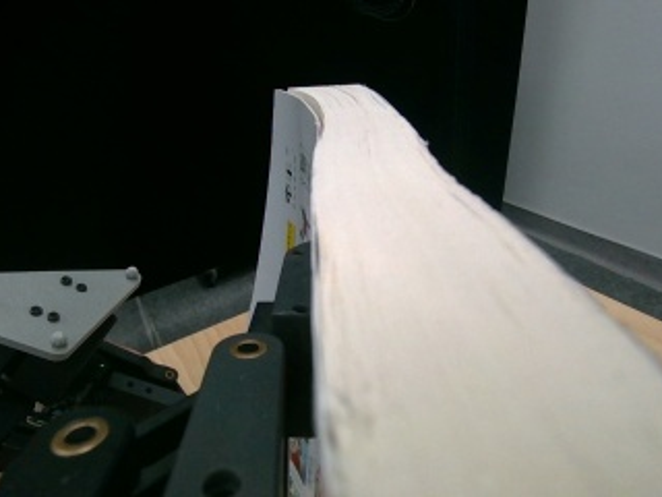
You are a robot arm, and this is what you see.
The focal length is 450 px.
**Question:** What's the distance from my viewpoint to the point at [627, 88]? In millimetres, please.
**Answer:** It's roughly 1270 millimeters from the lens.

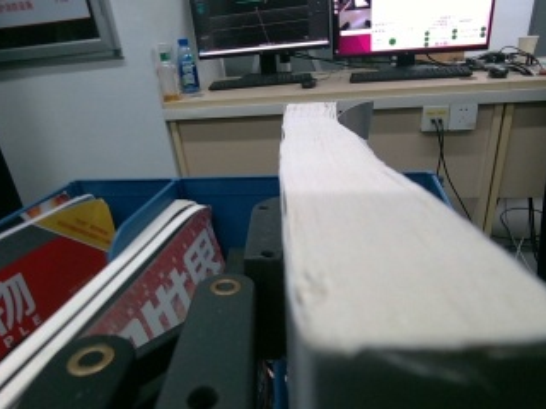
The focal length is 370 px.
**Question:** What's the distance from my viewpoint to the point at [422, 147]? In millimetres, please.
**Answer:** It's roughly 1276 millimeters from the lens.

